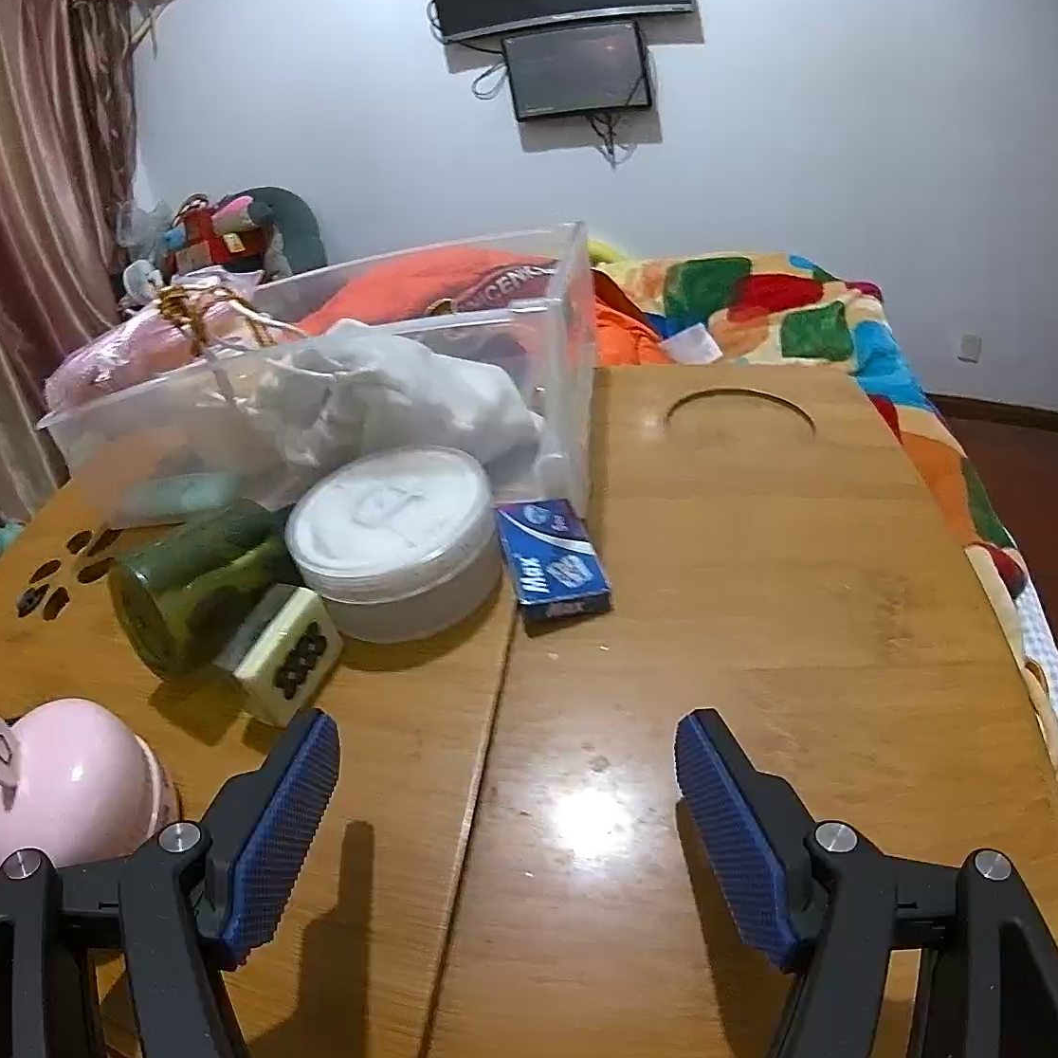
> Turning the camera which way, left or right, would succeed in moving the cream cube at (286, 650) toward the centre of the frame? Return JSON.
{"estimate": "left"}
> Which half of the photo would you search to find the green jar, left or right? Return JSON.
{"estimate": "left"}
